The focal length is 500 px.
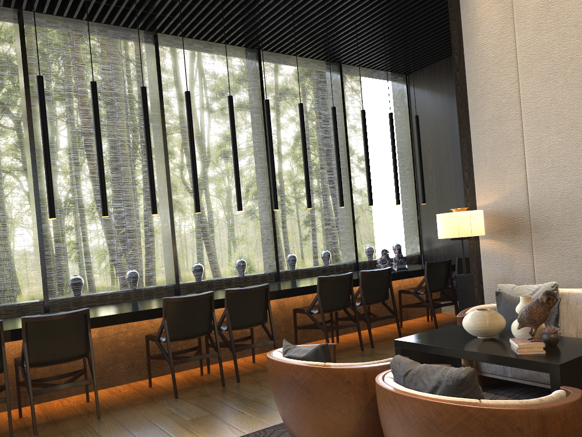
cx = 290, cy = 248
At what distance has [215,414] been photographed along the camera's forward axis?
11.9ft

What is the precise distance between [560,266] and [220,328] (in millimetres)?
2876

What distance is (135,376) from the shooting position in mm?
4768

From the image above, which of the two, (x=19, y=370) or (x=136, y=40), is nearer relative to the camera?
(x=19, y=370)

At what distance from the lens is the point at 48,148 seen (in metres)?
4.44

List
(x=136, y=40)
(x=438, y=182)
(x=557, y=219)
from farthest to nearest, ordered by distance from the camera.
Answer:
(x=438, y=182) → (x=136, y=40) → (x=557, y=219)

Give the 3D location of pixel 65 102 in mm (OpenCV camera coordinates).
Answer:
(-2555, -1655, 5704)

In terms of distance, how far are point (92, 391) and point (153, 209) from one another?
1.78 m

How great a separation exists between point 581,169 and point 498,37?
130 centimetres

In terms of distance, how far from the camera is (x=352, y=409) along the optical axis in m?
2.36

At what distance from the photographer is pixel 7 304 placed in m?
5.30

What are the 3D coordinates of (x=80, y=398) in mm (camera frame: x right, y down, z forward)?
(-1825, 1300, 4373)

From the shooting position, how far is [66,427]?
3634 mm

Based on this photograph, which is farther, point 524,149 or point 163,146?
point 163,146

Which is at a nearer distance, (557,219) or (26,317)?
(26,317)

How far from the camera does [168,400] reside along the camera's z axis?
4079 mm

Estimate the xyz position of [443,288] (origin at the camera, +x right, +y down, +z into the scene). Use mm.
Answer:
(1882, 498, 6206)

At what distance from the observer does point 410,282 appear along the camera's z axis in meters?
6.91

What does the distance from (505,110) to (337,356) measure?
2.74 metres

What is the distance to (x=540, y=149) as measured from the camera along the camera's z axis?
12.8 feet

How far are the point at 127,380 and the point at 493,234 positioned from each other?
3557mm

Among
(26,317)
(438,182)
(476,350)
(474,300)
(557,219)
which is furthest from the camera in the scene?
(438,182)

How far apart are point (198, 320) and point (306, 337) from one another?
1.88 meters
